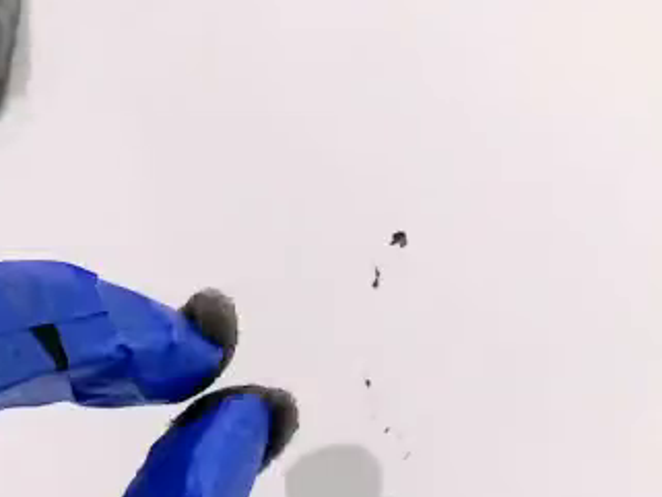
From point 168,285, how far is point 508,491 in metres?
0.089

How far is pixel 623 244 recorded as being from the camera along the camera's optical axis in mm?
146

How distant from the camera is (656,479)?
12.8 cm

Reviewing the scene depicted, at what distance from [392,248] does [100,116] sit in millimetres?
98

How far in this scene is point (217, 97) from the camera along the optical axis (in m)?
0.212

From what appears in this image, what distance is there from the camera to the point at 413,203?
0.171m

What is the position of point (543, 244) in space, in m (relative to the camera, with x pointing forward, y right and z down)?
(0.154, 0.035, -0.001)

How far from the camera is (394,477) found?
0.150 m

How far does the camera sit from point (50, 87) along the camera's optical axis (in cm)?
25.0

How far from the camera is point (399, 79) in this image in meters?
0.186

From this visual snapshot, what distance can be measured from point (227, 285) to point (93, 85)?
0.267 ft

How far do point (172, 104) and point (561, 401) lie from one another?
0.121m

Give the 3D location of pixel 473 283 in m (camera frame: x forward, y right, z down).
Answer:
(0.158, 0.024, 0.006)

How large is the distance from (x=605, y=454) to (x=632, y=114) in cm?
5.6

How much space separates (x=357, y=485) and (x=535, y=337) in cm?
3.8

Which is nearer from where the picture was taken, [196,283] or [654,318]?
[654,318]

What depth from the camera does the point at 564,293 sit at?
5.82 inches

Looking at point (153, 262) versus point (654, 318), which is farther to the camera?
point (153, 262)

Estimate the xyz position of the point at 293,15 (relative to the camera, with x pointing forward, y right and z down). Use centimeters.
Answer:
(20.9, -0.8, -5.1)

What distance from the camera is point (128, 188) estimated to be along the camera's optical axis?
0.707 feet
